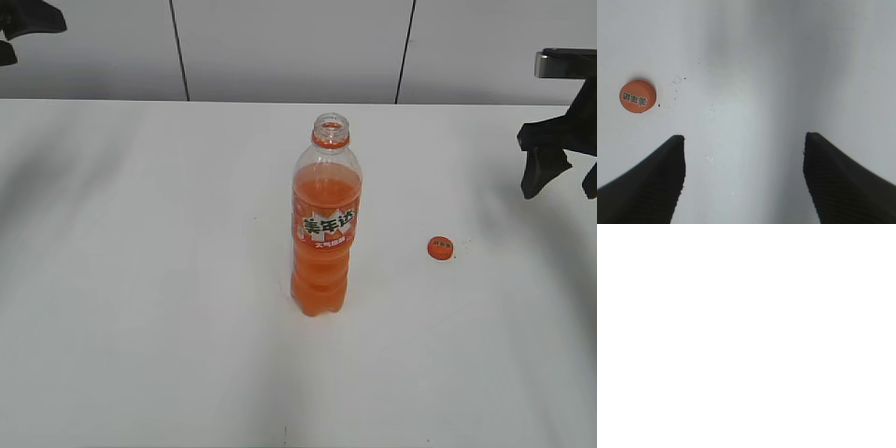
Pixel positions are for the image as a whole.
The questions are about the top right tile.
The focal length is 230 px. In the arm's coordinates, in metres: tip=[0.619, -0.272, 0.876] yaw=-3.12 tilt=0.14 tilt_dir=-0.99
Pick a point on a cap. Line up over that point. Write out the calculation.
Cap: pixel (638, 96)
Going straight down, the gripper lands at: (750, 103)
Error right in the image ≈ -0.095 m
Error up in the image ≈ 0.008 m
Image right, in the arm's axes = (cos(yaw), sin(yaw)) = (cos(-3.12), sin(-3.12)) = (-1.000, -0.022)
Image up, in the arm's axes = (-sin(yaw), cos(yaw)) = (0.022, -1.000)
Move = error right · image right + error up · image up = -0.095 · (-1.000, -0.022) + 0.008 · (0.022, -1.000) = (0.095, -0.006) m
Target = tip + move = (0.619, -0.272) + (0.095, -0.006) = (0.714, -0.278) m
Length of the move = √(0.095² + (-0.006)²) = 0.095 m
Lined up before the move (within 0.02 m)? 0.095 ≥ 0.02, so no
